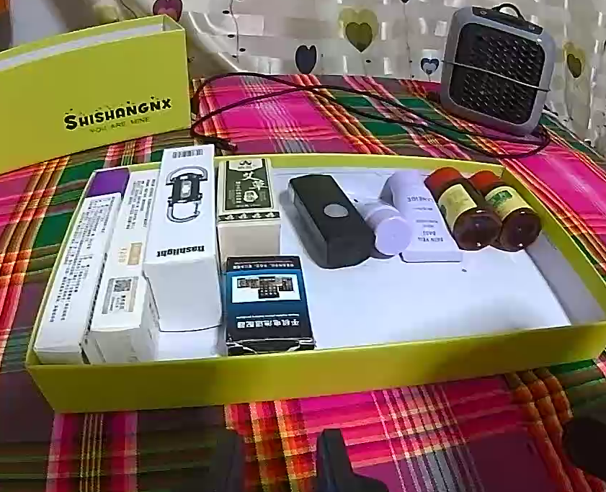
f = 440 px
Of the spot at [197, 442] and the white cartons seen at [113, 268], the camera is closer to the spot at [197, 442].
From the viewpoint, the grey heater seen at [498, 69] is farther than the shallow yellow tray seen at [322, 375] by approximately 25.2 centimeters.
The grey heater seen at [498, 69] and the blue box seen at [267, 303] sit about 39.1 centimeters from each other.
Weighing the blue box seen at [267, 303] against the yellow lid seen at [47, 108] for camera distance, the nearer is the blue box.
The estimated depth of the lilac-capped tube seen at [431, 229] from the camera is 25.6 centimeters.
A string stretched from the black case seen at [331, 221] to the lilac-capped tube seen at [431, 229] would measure 6.4 centimeters.
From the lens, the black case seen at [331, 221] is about 23.5 centimeters away.
